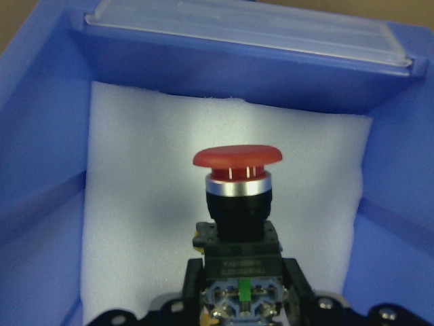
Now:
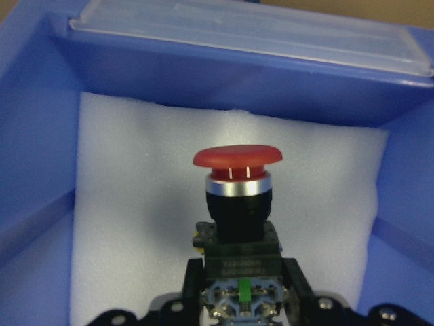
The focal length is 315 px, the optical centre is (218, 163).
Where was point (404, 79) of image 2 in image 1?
[383, 68]
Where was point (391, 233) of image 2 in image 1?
[374, 211]
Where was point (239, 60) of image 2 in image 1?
[234, 51]
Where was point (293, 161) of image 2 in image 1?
[285, 146]
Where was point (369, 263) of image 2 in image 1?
[355, 240]
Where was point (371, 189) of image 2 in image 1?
[356, 171]
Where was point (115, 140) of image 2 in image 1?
[123, 126]
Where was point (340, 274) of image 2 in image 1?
[329, 250]
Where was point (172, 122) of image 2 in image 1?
[175, 109]
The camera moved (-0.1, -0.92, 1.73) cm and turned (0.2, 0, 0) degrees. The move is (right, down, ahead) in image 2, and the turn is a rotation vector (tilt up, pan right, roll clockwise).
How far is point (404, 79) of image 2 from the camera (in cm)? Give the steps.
In image 1: (383, 68)
Lens distortion: small
With the camera's turn undone = (383, 68) rotated by (-0.2, 0, 0) degrees = (383, 69)
Parallax in x = 383 − 404 = -21 px
Pixels from centre = 383 − 218 = 165 px
Depth = (focal length × move right − pixels from centre × move ahead) / parallax = (315 × (-0.1) − 165 × 1.73) / (-21) = (-31.5 − 285.45) / (-21) = -316.95 / (-21) = 15.1 cm
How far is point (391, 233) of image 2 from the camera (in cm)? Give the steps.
In image 1: (374, 211)
Lens distortion: small
With the camera's turn undone = (374, 211) rotated by (-0.2, 0, 0) degrees = (374, 212)
Parallax in y = 212 − 233 = -21 px
Pixels from centre = 212 − 163 = 49 px
Depth = (focal length × move down − pixels from centre × move ahead) / parallax = (315 × (-0.92) − 49 × 1.73) / (-21) = (-289.8 − 84.77) / (-21) = -374.57 / (-21) = 17.8 cm
